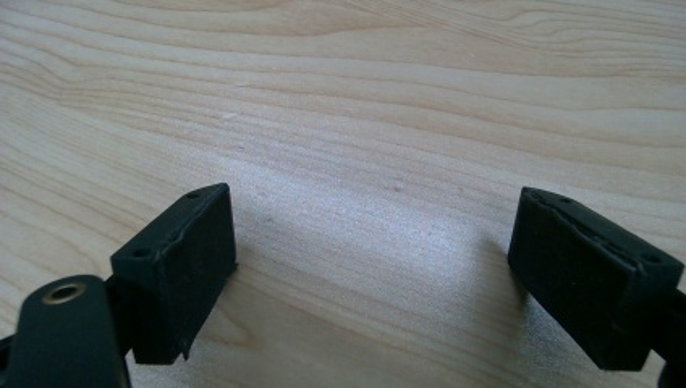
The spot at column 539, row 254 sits 7.9 cm from the camera.
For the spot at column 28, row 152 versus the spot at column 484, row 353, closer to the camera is the spot at column 484, row 353.
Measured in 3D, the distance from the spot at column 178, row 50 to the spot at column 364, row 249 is 10.9 cm.
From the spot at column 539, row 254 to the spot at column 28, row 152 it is 15.7 cm.
